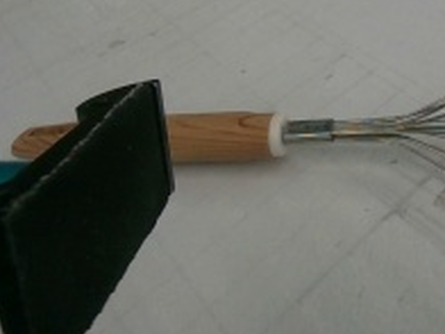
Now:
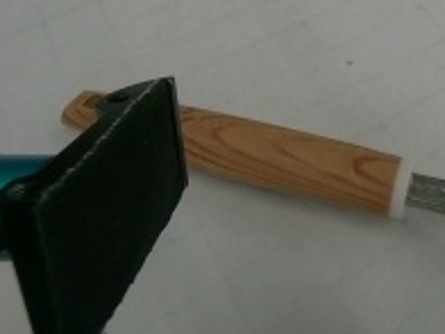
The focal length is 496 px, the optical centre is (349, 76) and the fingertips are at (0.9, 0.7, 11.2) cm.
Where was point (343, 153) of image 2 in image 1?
[230, 116]
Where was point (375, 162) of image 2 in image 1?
[255, 117]
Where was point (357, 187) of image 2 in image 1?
[242, 135]
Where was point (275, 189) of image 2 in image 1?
[184, 158]
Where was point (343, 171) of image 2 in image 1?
[230, 127]
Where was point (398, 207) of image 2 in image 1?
[276, 145]
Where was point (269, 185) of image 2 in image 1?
[178, 155]
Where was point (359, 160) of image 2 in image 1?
[243, 118]
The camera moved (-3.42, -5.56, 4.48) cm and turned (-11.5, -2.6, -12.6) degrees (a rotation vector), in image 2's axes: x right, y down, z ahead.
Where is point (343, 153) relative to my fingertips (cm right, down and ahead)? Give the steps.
Same point in image 1: (230, 116)
Lens distortion: small
With the camera's turn undone = (230, 116) rotated by (11.5, 2.6, 12.6) degrees = (258, -8)
Parallax in y = -8 - 153 = -161 px
Pixels from centre = -8 - 76 = -84 px
Depth = (focal length * move down - pixels from centre * move ahead) / parallax = (496 * (-5.56) - (-84) * 4.48) / (-161) = (-2757.76 - (-376.32)) / (-161) = -2381.44 / (-161) = 14.8 cm
Right of the camera = (x - centre x) * depth / focal length = (343 - 349) * 14.8 / 496 = -0.2 cm
Down from the camera = (y - centre y) * depth / focal length = (153 - 76) * 14.8 / 496 = 2.3 cm
Offset = (right, down, depth) - fingertips = (-0.2, 2.3, 14.8) - (0.9, 0.7, 11.2) = (-1.1, 1.6, 3.6) cm
Would closing now pinch that exact spot? no
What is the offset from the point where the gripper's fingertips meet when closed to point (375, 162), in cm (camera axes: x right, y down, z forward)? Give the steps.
Same point in image 1: (255, 117)
Lens distortion: small
With the camera's turn undone = (255, 117) rotated by (11.5, 2.6, 12.6) degrees = (282, -1)
Parallax in y = -1 - 162 = -163 px
Pixels from centre = -1 - 76 = -77 px
Depth = (focal length * move down - pixels from centre * move ahead) / parallax = (496 * (-5.56) - (-77) * 4.48) / (-163) = (-2757.76 - (-344.96)) / (-163) = -2412.8 / (-163) = 14.8 cm
Right of the camera = (x - centre x) * depth / focal length = (375 - 349) * 14.8 / 496 = 0.8 cm
Down from the camera = (y - centre y) * depth / focal length = (162 - 76) * 14.8 / 496 = 2.6 cm
Offset = (right, down, depth) - fingertips = (0.8, 2.6, 14.8) - (0.9, 0.7, 11.2) = (-0.1, 1.9, 3.6) cm
Would closing now pinch that exact spot? no
